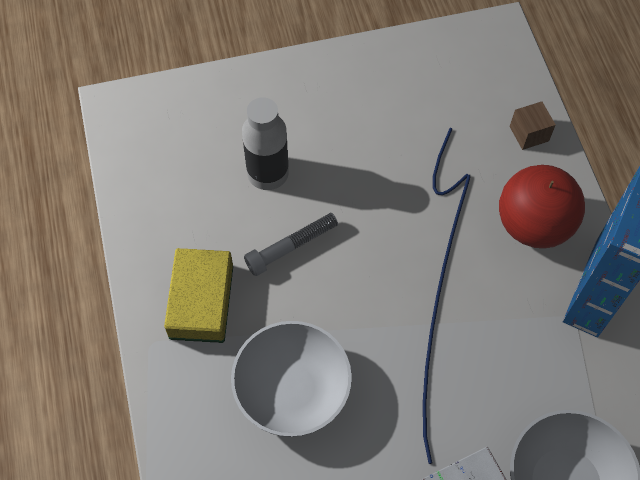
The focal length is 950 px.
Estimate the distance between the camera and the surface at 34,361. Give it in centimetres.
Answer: 175.5
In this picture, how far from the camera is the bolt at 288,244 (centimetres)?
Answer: 95.2
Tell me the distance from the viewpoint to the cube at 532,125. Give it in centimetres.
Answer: 100.2
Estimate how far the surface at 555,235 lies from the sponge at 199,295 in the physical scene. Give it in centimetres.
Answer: 34.9
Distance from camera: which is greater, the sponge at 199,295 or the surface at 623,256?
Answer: sponge at 199,295
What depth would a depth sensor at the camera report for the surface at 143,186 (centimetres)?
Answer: 100.5
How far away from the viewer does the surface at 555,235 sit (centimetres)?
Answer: 92.2
